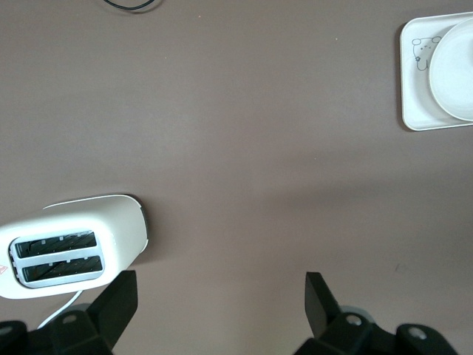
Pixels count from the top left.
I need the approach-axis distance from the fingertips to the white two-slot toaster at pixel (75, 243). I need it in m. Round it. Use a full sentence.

Only counting the approach direction, the white two-slot toaster at pixel (75, 243) is forward of the fingertip plane by 0.33 m.

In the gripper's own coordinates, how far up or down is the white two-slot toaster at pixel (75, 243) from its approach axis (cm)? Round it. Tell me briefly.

Move the gripper 8 cm down.

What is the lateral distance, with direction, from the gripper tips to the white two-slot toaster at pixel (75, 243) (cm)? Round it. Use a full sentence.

Measured sideways from the fingers, the position of the white two-slot toaster at pixel (75, 243) is 28 cm left.

